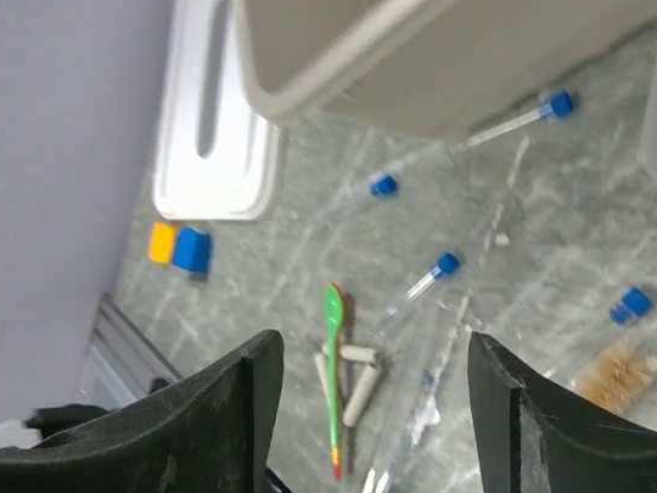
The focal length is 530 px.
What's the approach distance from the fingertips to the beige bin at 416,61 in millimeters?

148 millimeters or so.

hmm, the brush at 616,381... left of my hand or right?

Right, no doubt.

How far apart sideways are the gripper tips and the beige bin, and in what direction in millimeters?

Just about 15 millimeters right.

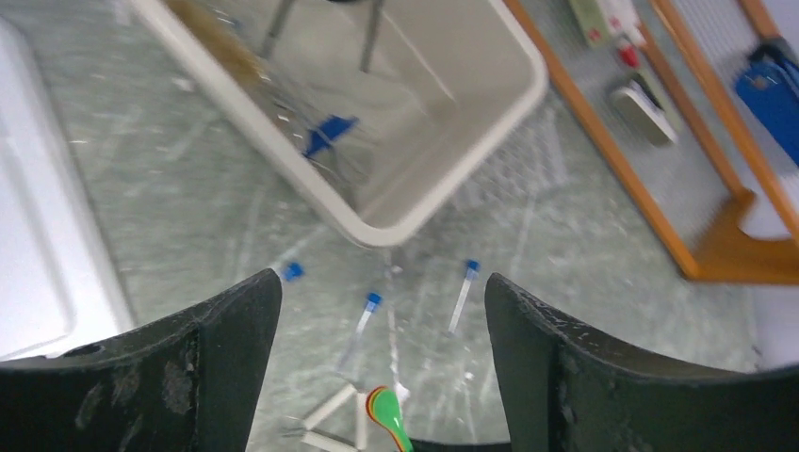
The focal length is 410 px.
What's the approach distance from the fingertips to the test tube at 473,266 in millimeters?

169 millimeters or so.

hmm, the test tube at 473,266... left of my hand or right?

Right, no doubt.

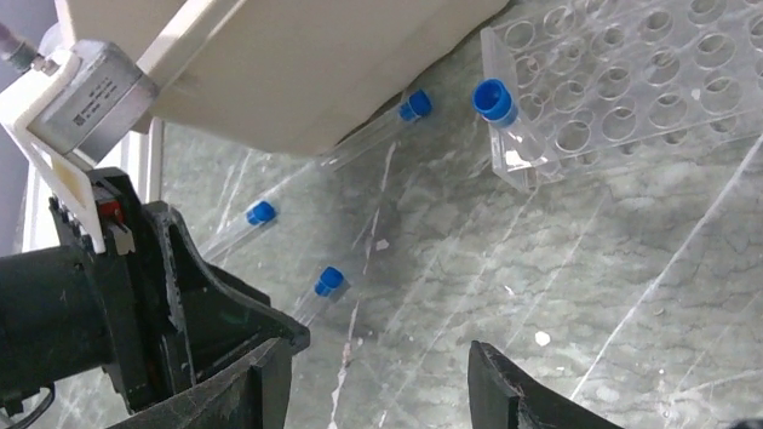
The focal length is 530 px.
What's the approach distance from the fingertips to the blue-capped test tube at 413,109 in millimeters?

194 millimeters or so.

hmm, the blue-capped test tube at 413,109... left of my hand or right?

Right, no doubt.

